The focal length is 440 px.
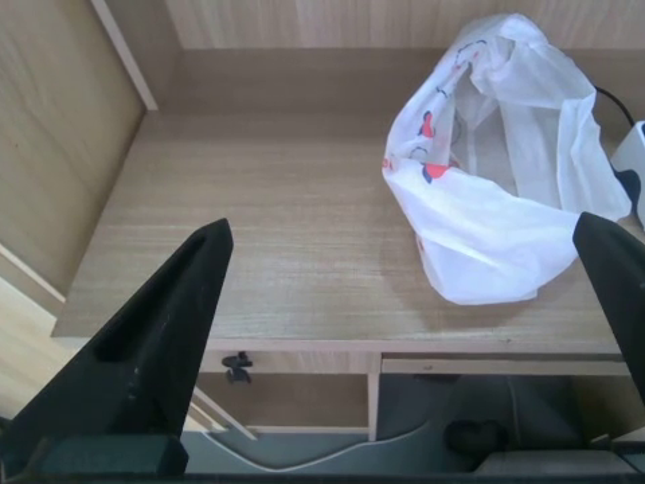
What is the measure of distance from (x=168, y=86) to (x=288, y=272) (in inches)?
14.17

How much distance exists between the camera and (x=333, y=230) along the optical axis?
1.619 feet

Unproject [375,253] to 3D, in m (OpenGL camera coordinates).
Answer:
(0.057, -0.013, -0.473)

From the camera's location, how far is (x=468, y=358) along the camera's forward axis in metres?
0.482

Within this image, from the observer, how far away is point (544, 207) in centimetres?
34.8

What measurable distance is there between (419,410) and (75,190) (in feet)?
2.834

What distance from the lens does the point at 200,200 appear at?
20.90 inches

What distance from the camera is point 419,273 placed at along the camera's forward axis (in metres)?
0.456

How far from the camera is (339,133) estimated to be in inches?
22.85

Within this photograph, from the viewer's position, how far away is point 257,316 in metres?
0.441

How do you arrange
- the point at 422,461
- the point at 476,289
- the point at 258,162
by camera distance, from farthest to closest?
the point at 422,461 → the point at 258,162 → the point at 476,289

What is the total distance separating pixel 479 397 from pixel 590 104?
0.787m

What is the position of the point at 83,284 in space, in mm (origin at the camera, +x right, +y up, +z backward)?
(-243, -44, -480)

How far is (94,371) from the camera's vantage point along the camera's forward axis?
0.081 m

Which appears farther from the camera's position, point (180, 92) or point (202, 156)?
point (180, 92)

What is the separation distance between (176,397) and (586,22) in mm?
760

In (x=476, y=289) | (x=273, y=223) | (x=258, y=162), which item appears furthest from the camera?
(x=258, y=162)

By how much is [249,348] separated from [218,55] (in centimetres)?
46.6

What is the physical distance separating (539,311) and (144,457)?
1.409ft

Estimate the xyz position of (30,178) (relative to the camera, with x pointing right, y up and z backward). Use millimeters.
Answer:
(-282, 61, -460)

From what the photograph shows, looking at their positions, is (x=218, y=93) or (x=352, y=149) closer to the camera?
(x=352, y=149)

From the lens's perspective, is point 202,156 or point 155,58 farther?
point 155,58

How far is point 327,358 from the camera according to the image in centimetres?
49.7
